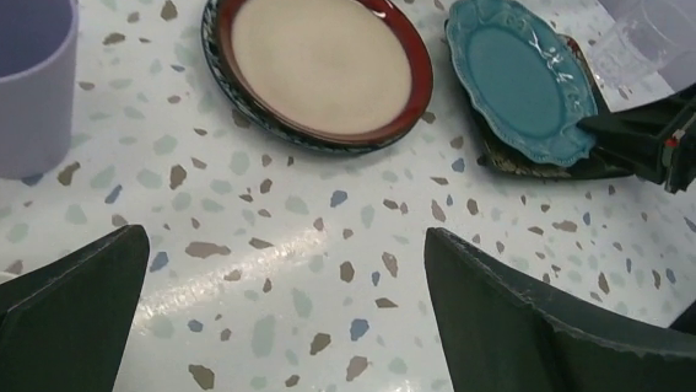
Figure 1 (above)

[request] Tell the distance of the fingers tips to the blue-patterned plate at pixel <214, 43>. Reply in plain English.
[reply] Close to 0.275 m.
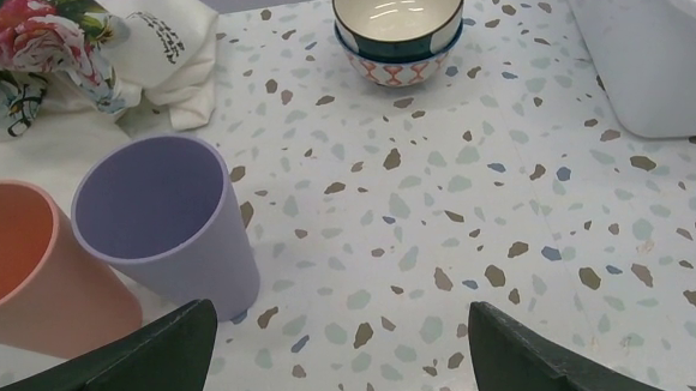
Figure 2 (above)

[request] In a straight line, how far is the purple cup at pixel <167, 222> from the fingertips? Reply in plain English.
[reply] About 0.220 m from the purple cup at pixel <167, 222>.
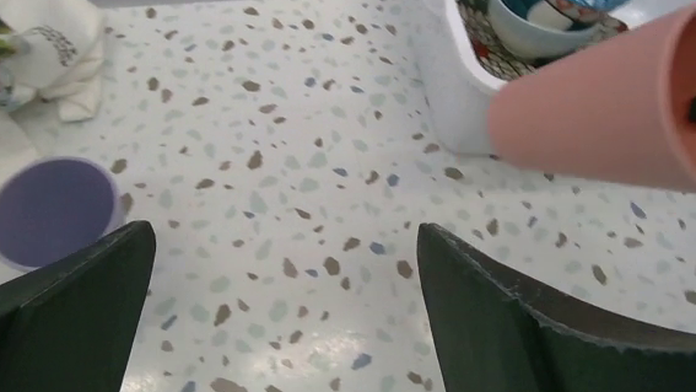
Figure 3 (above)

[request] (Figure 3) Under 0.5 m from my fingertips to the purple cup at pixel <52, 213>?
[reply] Yes
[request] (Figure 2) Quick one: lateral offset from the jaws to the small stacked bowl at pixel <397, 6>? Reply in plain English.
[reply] Close to 0.040 m to the right.
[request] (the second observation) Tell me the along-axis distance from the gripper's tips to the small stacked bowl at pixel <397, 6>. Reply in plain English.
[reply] Approximately 0.371 m.
